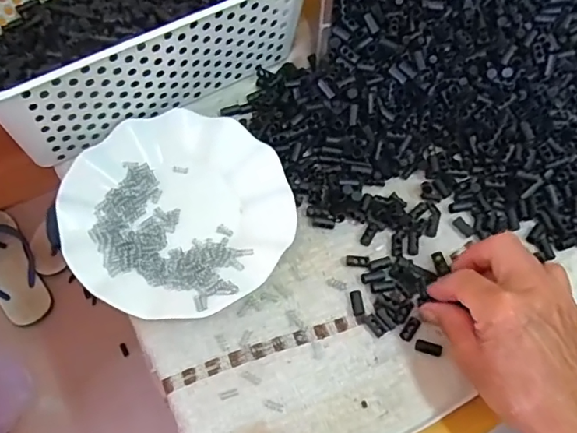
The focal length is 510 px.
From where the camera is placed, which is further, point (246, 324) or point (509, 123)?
point (509, 123)

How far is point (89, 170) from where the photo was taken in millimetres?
419

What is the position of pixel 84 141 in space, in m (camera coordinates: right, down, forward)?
(-0.175, -0.064, 0.424)

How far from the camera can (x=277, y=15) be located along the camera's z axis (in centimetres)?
44.3

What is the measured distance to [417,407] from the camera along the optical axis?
0.375m

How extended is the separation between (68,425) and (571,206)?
776mm

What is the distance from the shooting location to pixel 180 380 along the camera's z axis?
0.366m

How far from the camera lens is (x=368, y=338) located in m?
0.395

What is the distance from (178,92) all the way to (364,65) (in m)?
0.165

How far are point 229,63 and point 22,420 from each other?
0.671 metres

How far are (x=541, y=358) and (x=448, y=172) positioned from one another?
194 millimetres

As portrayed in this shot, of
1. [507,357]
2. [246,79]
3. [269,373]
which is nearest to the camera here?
[507,357]

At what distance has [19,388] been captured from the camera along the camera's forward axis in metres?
0.792

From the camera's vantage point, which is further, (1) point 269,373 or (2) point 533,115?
(2) point 533,115

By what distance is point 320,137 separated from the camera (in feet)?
1.485

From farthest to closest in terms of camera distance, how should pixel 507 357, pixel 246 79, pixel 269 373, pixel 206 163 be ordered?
pixel 246 79 → pixel 206 163 → pixel 269 373 → pixel 507 357

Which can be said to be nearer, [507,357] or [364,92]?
[507,357]

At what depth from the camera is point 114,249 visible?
1.287 feet

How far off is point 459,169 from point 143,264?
0.288 meters

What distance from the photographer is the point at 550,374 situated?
310 millimetres

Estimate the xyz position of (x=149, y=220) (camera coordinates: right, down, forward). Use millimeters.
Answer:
(-115, 3, 414)

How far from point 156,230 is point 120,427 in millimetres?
576

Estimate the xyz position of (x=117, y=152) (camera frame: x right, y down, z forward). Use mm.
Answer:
(-150, -56, 433)
